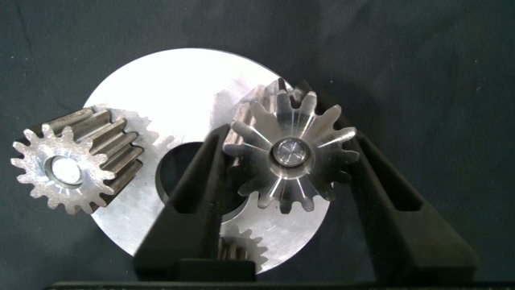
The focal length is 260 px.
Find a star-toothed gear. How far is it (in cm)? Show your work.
Location: (79, 162)
Endpoints: (63, 117), (96, 208)
Size in the image = √((96 - 63)² + (208 - 117)²) = 97 px
True size ≈ 4.3 cm
Depth = focal length · true size / size in the image = 260 · 4.3 / 97 = 11.5 cm
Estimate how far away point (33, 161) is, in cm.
10.8
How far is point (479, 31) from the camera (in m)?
0.111
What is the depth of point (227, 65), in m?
0.116
